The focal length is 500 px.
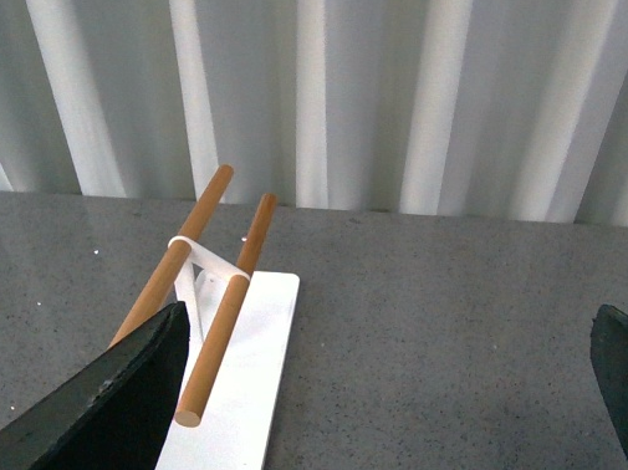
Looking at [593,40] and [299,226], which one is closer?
[593,40]

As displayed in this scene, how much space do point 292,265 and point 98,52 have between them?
13.42 inches

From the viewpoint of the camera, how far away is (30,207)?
682 mm

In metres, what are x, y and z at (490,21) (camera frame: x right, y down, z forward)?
(0.196, -0.237, 0.532)

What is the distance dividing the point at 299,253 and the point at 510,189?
31.8 centimetres

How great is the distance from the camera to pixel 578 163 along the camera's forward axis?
2.025ft

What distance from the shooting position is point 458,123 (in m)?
0.599

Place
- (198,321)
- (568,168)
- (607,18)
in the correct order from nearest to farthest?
(198,321), (607,18), (568,168)

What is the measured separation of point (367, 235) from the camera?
25.05 inches

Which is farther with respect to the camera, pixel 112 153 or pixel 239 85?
pixel 112 153

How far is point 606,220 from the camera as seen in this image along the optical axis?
69.1cm

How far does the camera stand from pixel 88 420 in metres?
0.069

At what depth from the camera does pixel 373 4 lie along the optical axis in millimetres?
537

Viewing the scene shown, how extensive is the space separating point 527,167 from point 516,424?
0.368 meters

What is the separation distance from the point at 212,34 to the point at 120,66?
0.141 metres

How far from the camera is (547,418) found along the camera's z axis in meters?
0.406

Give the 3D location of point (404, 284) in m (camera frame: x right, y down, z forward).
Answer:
(0.102, 0.055, 0.552)

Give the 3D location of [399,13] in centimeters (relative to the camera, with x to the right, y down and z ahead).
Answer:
(9.7, -25.2, 54.9)

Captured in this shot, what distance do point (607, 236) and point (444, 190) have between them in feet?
0.747

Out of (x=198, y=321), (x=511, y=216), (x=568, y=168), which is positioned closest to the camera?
(x=198, y=321)

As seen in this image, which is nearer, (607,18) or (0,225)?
(607,18)

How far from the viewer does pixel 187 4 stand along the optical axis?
529mm

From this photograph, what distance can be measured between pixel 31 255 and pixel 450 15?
1.798 feet
